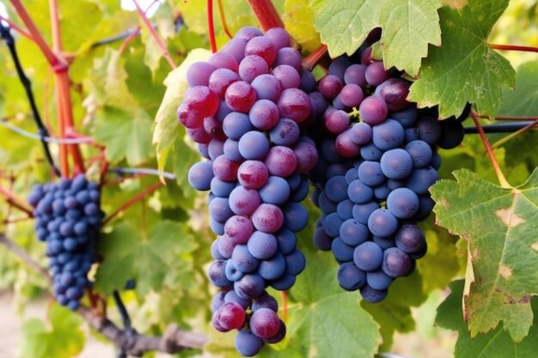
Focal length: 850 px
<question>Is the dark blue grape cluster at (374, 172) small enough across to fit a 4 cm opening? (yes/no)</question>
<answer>no</answer>
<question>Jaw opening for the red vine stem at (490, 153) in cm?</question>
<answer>0.3</answer>
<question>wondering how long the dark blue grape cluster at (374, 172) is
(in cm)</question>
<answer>14.2</answer>
